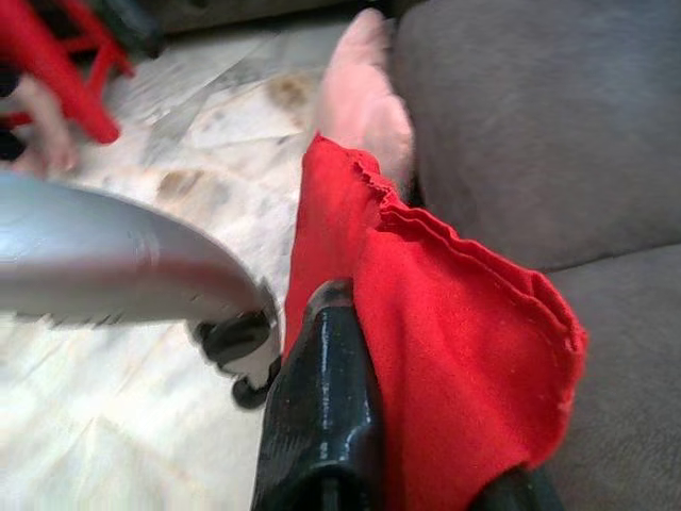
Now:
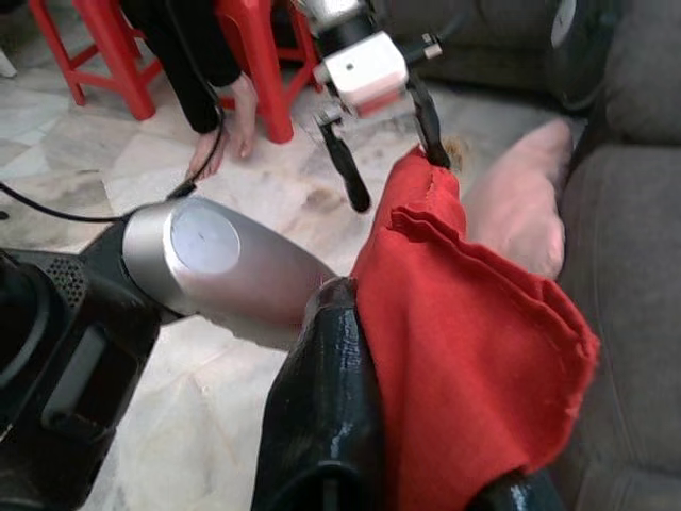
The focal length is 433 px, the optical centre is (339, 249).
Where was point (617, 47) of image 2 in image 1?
out of view
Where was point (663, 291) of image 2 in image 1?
[498, 112]
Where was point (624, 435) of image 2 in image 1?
[509, 256]
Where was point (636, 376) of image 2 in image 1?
[502, 198]
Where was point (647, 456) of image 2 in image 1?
[532, 263]
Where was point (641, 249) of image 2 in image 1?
[469, 86]
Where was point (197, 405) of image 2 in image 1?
[120, 444]
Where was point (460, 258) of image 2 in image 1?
on the gripper
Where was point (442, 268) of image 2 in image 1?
on the gripper
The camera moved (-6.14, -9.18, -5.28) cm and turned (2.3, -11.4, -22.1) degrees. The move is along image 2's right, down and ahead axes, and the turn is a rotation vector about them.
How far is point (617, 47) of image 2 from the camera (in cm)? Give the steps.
In image 1: out of view, so can't triangulate
Estimated depth ~ 69.3 cm
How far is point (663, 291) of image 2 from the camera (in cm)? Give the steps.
In image 1: (498, 112)
Lens distortion: small
With the camera's turn undone = (498, 112) rotated by (-2.3, 11.4, 22.1) degrees = (644, 211)
Shift in y = 211 - 291 = -80 px
Pixels from centre = 211 - 249 = -38 px
Depth = (focal length * move down - pixels from centre * move ahead) / shift = (433 * (-9.18) - (-38) * (-5.28)) / (-80) = (-3974.94 - 200.64) / (-80) = -4175.58 / (-80) = 52.2 cm
